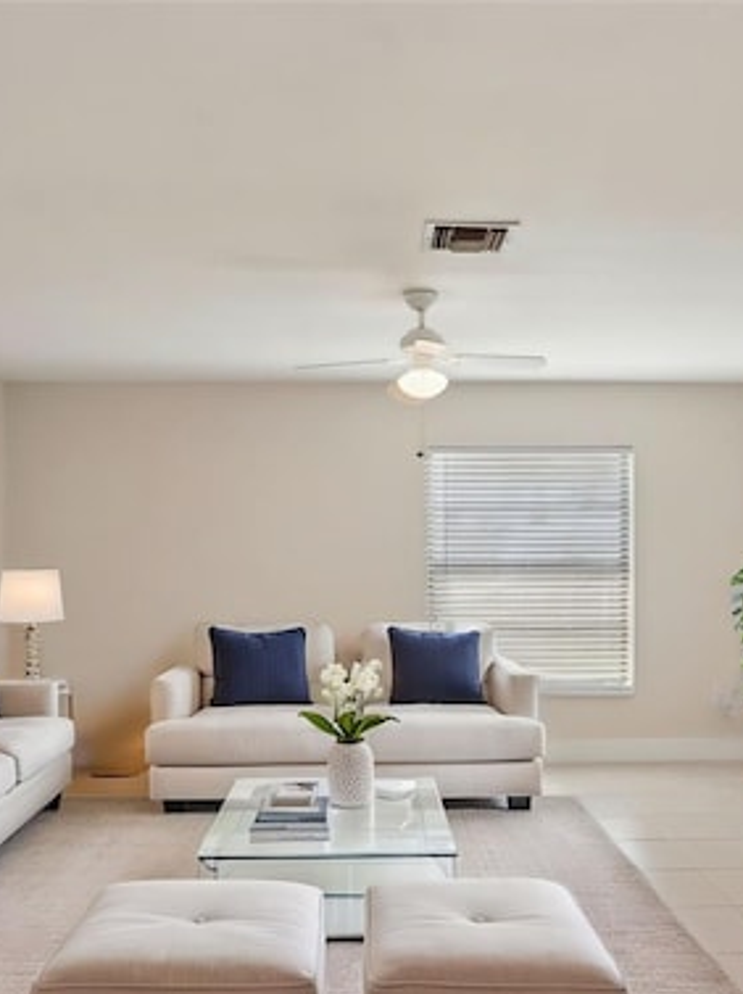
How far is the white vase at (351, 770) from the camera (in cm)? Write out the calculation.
Endpoints: (351, 742), (351, 808)
True size: about 24.8 cm
Size in pixels = 808 - 742 = 66 px
Focal length: about 1170 px
Distance = focal length * true size / size in pixels = 1170 * 24.8 / 66 = 439.6 cm
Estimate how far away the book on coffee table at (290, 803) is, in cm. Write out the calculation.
Endpoints: (255, 813), (328, 812)
True size: about 27.6 cm
Size in pixels = sqrt((328 - 255)^2 + (813 - 812)^2) = 73 px
Distance = focal length * true size / size in pixels = 1170 * 27.6 / 73 = 442.4 cm
